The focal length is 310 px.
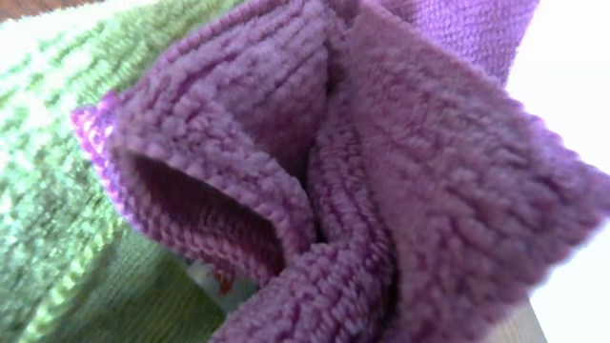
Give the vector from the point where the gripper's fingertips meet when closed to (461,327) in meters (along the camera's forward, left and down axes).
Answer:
(-0.041, -0.029, -0.006)

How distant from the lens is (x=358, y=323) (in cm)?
6.2

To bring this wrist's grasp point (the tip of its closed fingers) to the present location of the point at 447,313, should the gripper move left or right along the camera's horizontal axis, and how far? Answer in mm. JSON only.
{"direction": "right", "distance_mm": 27}

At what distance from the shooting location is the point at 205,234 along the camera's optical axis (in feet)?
0.277

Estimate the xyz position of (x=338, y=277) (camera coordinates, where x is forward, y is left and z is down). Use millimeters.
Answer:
(63, -6, 22)

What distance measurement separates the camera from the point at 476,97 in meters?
0.064

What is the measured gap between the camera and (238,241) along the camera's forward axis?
86 mm

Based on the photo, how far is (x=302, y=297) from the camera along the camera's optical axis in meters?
0.059

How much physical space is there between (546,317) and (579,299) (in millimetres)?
56

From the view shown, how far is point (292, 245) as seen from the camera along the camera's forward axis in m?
0.070

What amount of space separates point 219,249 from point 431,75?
0.070 meters

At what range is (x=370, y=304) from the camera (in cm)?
6.5

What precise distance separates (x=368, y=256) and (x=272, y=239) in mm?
31

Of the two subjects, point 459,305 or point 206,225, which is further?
point 206,225

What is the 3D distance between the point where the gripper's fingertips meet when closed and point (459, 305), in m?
0.050

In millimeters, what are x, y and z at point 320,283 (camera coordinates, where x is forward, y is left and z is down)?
(62, -3, 22)

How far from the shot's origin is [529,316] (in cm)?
35.4

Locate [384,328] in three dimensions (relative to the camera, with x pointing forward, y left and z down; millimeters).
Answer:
(61, -15, 31)

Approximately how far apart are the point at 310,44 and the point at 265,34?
0.014 m

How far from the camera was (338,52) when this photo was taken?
0.097 metres

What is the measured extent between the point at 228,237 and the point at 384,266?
0.043m
